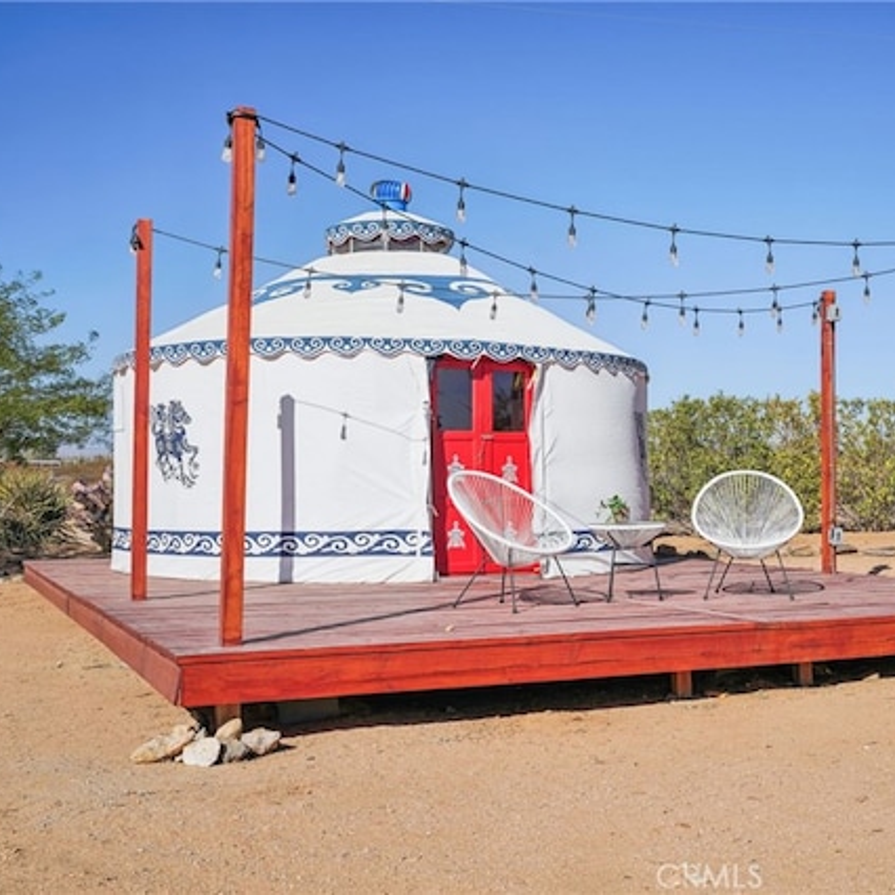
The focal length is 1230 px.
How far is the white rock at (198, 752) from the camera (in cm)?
416.8
